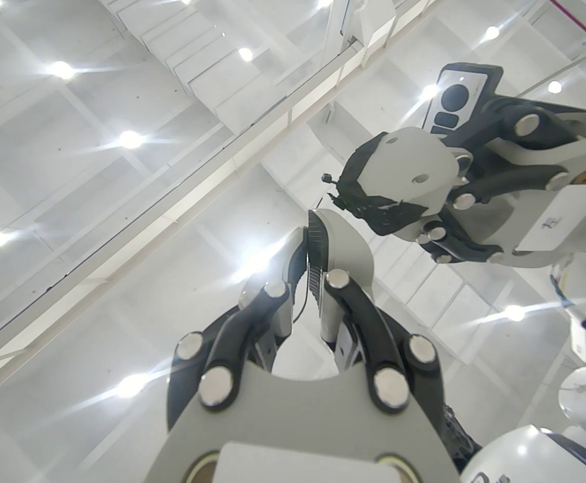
Prompt: Please tell me the depth of pixel [156, 412] as seen from the camera. Tell me briefly.
Response: From the lens, pixel [156, 412] is about 2.80 m away.

Prompt: depth of pixel [262, 41]
Answer in a sentence.
Response: Relative to the camera, pixel [262, 41] sits at a depth of 3.04 m.

Prompt: Estimate the distance from the camera to pixel [126, 209]. Tell me briefly.
Response: The range from the camera to pixel [126, 209] is 2.74 m.

